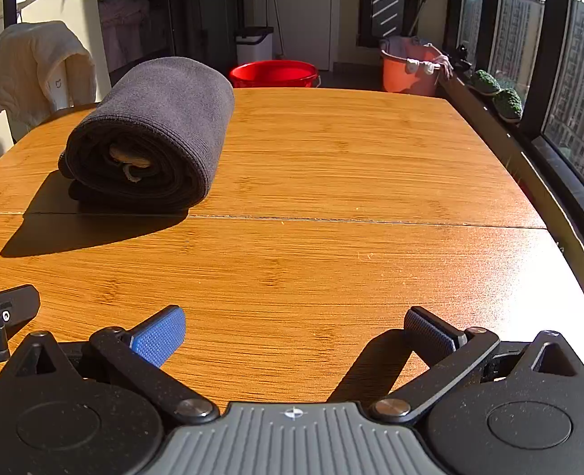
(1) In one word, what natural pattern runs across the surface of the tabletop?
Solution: Grain
(2) What depth would a depth sensor at the camera report for the table at <336, 176>? Round it.
Solution: 0.26 meters
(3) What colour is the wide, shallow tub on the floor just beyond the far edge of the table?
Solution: The tub is red.
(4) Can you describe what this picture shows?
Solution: A rolled-up dark cloth sits on a sunlit wooden table, with the black and blue fingers of a gripper in the foreground and some containers in the background.
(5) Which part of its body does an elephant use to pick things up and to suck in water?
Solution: An elephant uses its trunk.
(6) What's the distance between the rolled dark garment at <156, 135> and the point at <175, 188>? Round it.
Solution: 0.04 meters
